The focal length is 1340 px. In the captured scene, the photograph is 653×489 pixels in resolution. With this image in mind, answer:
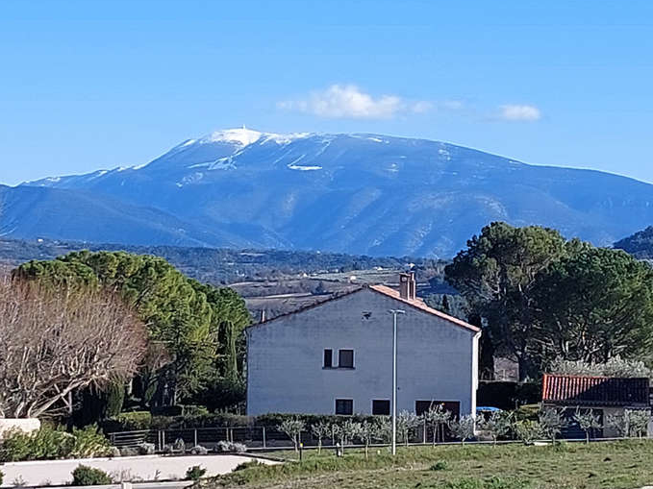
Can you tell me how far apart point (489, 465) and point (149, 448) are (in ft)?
62.5

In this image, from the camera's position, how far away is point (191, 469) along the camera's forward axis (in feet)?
142

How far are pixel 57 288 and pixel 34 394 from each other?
20.9 feet

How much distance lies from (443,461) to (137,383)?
3637 centimetres

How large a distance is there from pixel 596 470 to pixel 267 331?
31.6 metres

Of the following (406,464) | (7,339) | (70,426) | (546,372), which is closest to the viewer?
(406,464)

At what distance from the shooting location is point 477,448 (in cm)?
4845

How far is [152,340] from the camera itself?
223 feet

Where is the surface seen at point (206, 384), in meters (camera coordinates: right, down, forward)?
(-6.33, 7.40, 70.45)

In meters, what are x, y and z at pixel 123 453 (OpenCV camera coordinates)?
(-8.19, 8.47, 54.00)

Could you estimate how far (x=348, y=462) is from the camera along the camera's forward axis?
4287 cm

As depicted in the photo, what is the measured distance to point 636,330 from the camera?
71.9m

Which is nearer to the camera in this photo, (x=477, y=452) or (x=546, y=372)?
(x=477, y=452)

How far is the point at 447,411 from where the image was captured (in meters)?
62.4

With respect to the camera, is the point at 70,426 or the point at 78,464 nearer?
the point at 78,464

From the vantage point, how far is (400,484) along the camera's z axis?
3342 centimetres

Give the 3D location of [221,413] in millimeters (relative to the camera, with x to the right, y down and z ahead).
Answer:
(-4894, 7909, 62407)

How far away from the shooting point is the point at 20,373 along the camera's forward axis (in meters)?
53.0

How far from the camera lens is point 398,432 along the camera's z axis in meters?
57.9

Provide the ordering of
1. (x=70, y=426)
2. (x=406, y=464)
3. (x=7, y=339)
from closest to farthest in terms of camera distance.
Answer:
(x=406, y=464) < (x=7, y=339) < (x=70, y=426)

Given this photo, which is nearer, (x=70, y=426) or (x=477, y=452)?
(x=477, y=452)

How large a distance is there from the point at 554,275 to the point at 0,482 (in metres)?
40.4

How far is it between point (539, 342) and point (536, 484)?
46174mm
